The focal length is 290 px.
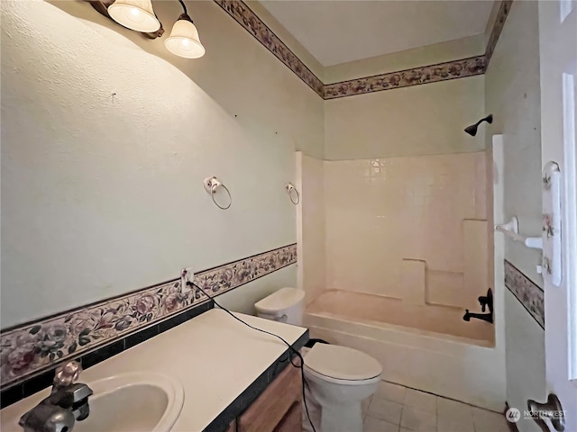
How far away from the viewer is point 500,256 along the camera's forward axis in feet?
5.96

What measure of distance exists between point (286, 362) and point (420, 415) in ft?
4.36

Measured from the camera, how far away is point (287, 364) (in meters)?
1.03

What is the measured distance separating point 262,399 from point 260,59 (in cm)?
193

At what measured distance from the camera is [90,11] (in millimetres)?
971

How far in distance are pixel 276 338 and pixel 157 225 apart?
0.67m

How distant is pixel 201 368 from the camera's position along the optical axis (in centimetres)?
91

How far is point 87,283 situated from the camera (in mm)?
956

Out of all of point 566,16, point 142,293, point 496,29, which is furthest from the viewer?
point 496,29

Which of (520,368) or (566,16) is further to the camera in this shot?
(520,368)

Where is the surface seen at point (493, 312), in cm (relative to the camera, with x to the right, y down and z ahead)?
(139, 66, 194)

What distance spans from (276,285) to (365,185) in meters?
1.45

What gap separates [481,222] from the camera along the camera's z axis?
2.38 m

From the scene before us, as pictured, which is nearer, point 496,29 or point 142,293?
point 142,293

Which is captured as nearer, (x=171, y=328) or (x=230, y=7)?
(x=171, y=328)

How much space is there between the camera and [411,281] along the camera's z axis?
2.66m

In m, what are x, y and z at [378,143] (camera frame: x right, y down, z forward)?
(0.88, -0.71, 2.81)

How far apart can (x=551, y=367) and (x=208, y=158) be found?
1.43 m

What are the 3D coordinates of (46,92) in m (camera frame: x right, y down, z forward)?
(-0.72, -0.37, 0.86)

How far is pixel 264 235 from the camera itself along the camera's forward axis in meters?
1.93

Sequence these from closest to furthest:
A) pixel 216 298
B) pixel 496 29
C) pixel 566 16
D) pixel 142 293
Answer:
pixel 566 16, pixel 142 293, pixel 216 298, pixel 496 29

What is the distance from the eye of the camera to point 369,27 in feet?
7.38

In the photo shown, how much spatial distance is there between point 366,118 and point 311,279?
1667 mm
